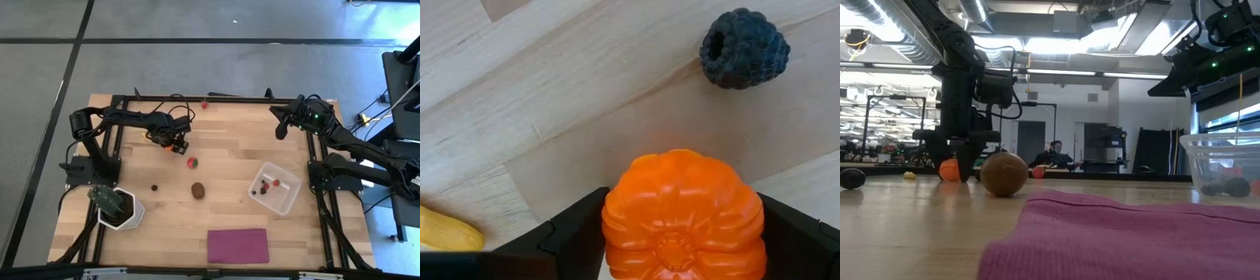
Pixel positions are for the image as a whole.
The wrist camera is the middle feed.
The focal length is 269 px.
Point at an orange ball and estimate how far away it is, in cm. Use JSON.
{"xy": [683, 224], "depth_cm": 7.4}
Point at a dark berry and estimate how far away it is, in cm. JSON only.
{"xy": [744, 48], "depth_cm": 7.3}
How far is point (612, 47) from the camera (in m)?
0.090
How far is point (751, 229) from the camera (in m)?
0.073
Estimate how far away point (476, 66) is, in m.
0.092
